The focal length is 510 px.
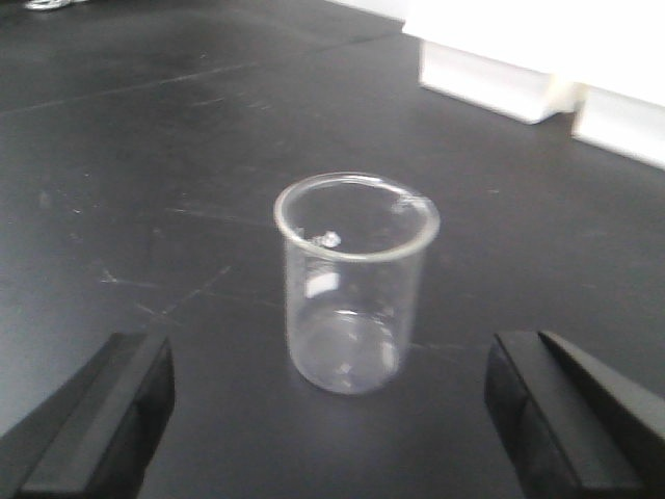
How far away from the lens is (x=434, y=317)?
251 millimetres

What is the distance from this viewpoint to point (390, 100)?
484 mm

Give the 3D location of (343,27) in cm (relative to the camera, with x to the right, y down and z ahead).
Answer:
(1.6, -28.2, 70.3)

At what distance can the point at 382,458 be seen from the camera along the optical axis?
191mm

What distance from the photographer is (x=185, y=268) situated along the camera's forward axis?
0.881 ft

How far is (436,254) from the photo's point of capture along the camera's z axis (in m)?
0.293

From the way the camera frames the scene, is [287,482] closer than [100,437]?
No

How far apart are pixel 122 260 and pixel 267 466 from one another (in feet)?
0.465

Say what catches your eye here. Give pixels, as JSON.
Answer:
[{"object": "beaker", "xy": [355, 282]}]

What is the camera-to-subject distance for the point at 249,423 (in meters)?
0.196

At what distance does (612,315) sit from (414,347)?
110 millimetres

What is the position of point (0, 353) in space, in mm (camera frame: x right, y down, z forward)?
(-139, 50, 216)

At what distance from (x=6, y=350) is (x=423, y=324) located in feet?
0.600

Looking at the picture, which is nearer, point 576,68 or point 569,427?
point 569,427

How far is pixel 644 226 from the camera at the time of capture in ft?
1.086

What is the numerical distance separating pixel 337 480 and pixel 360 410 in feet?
0.099

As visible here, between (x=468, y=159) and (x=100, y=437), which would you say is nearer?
(x=100, y=437)

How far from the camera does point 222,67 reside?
0.543 metres
